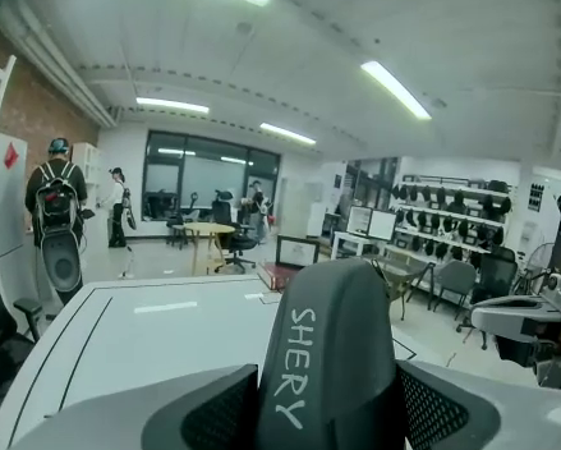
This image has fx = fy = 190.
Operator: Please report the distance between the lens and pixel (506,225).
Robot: It's roughly 148.8 cm from the lens.
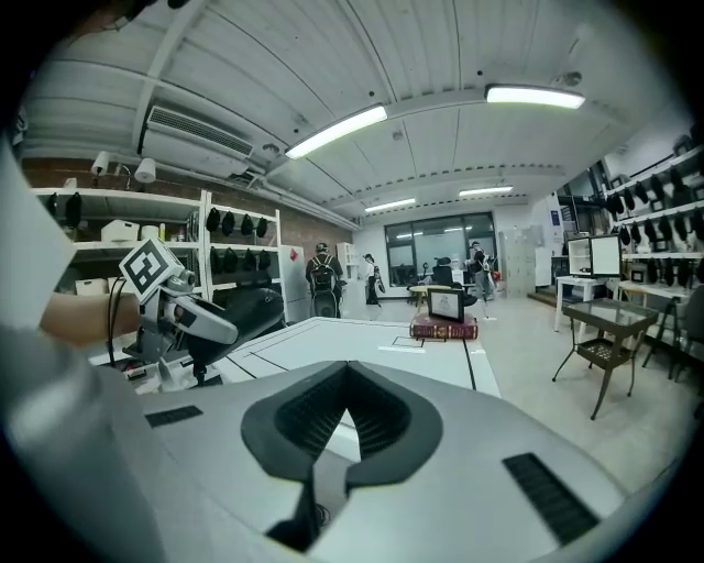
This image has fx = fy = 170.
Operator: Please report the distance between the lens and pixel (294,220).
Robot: It's roughly 341.7 cm from the lens.
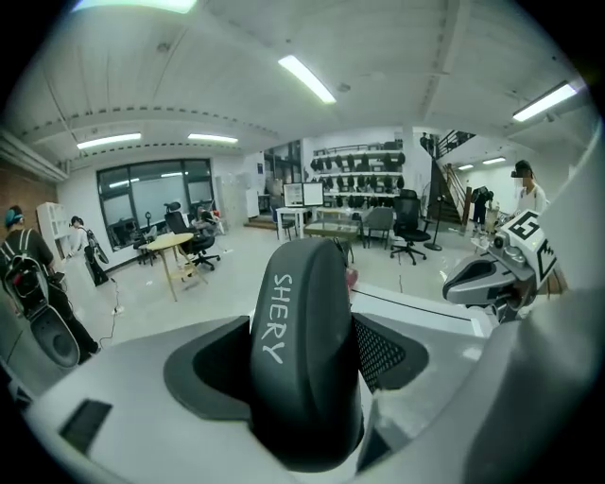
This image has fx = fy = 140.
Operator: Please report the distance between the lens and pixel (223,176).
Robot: It's roughly 412.4 cm from the lens.
